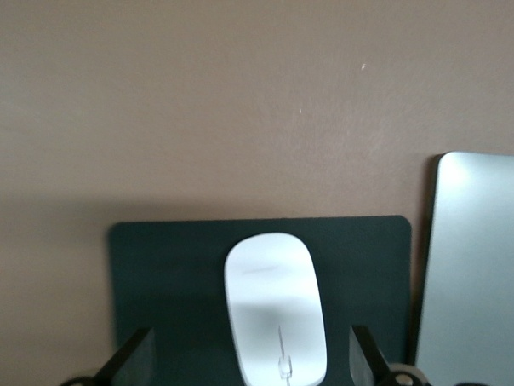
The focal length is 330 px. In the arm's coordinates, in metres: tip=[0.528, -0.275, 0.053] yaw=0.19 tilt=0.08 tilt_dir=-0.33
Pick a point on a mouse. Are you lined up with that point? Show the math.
Mouse: pixel (271, 283)
Spot straight below the gripper: (254, 295)
Offset right in the image ≈ 0.011 m
Offset up in the image ≈ 0.007 m
Image right, in the arm's axes = (cos(yaw), sin(yaw)) = (cos(0.19), sin(0.19)) = (0.982, 0.189)
Image up, in the arm's axes = (-sin(yaw), cos(yaw)) = (-0.189, 0.982)
Move = offset right × image right + offset up × image up = 0.011 × (0.982, 0.189) + 0.007 × (-0.189, 0.982) = (0.009, 0.009) m
Target = tip + move = (0.528, -0.275) + (0.009, 0.009) = (0.537, -0.266) m
Distance to move = √(0.009² + 0.009²) = 0.013 m
Lined up (within 0.02 m)? 0.013 < 0.02, so yes
